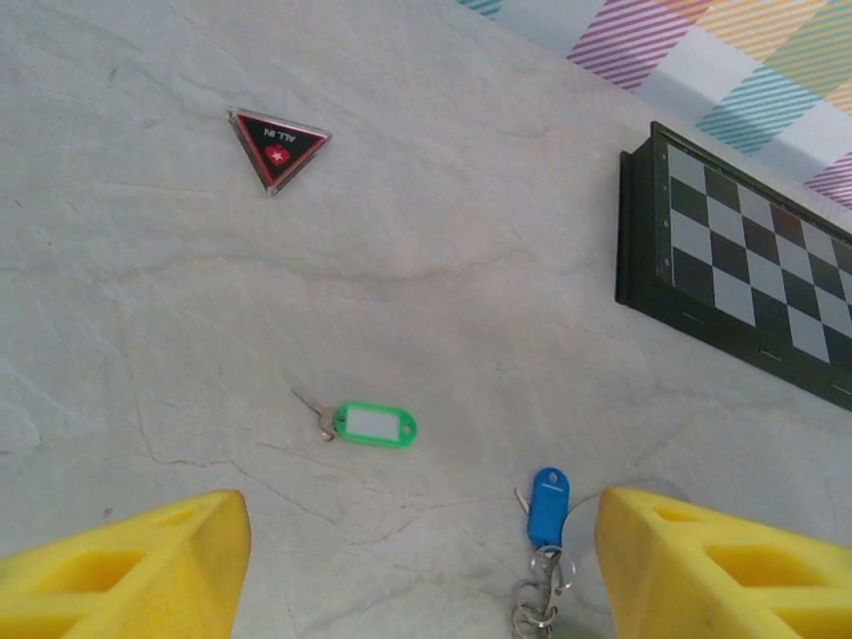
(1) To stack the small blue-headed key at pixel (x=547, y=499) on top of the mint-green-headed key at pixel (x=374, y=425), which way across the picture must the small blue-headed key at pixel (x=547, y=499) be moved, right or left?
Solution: left
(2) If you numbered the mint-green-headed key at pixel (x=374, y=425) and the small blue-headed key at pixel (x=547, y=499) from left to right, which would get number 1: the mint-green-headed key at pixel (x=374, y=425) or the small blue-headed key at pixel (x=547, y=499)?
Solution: the mint-green-headed key
